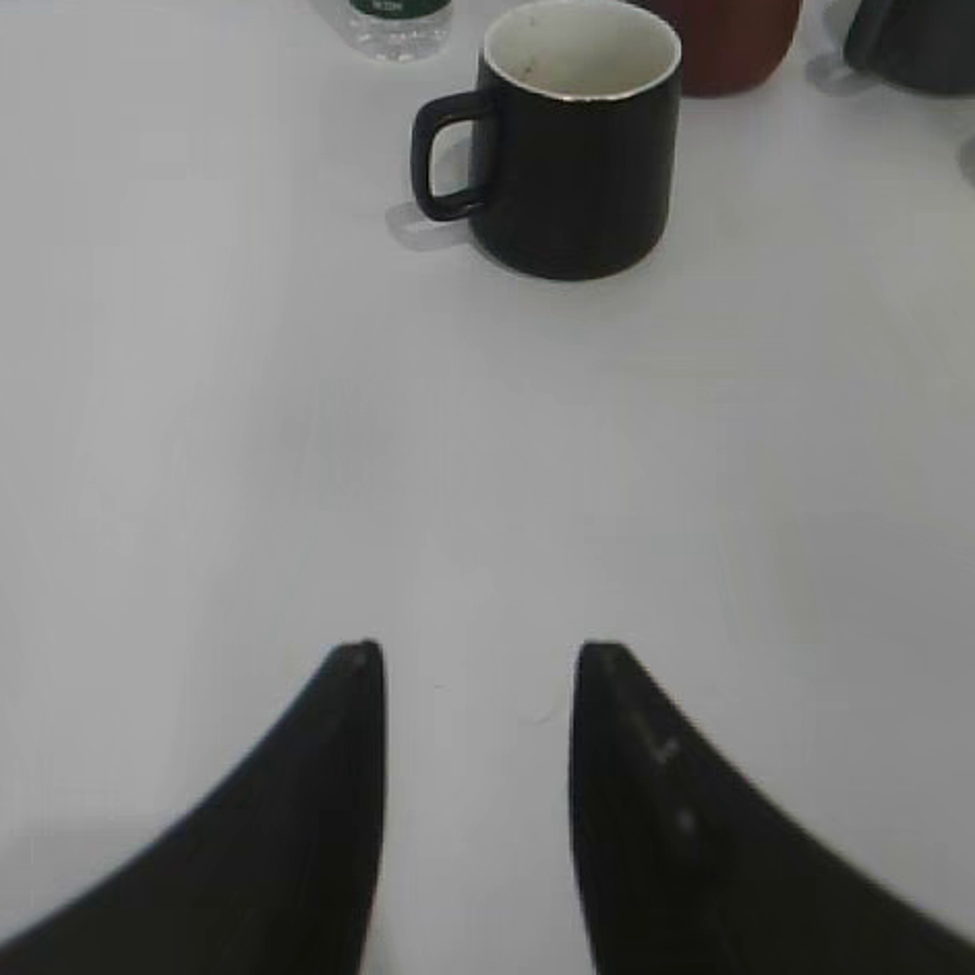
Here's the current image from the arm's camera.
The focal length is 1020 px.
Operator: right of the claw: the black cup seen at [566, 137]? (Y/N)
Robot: Y.
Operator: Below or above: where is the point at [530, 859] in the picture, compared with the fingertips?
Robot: The point at [530, 859] appears below the fingertips in the picture.
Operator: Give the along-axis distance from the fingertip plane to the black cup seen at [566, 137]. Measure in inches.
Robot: Roughly 12.8 in ahead of the tips.
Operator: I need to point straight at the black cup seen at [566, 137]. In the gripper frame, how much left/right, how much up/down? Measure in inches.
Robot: Shift 1.6 in right and 1.7 in up.
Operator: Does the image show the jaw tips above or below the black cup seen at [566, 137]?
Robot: The jaw tips appear below the black cup seen at [566, 137] in the image.
